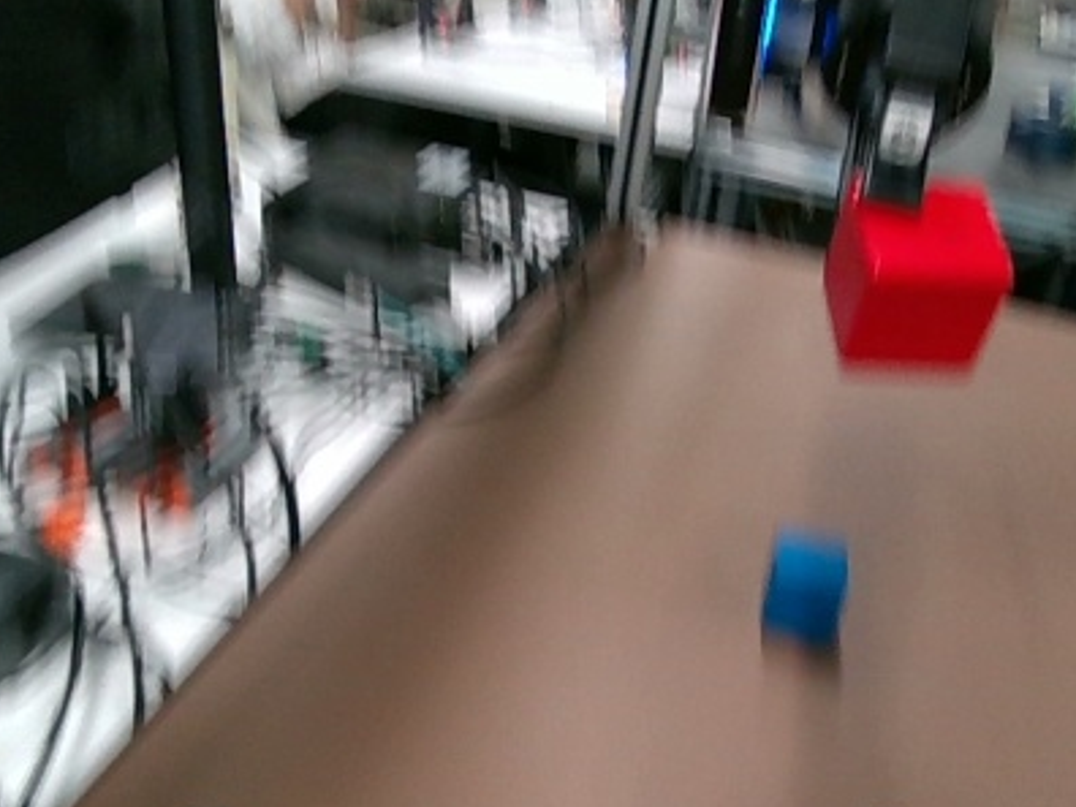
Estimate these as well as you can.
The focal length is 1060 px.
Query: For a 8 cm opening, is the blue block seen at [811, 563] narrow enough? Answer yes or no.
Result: Yes
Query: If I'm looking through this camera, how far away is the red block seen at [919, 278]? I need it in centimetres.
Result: That's 40.0 cm.
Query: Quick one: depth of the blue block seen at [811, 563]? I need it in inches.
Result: Close to 27.0 in.
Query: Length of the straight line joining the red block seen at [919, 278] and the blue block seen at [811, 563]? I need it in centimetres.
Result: approx 31.9 cm
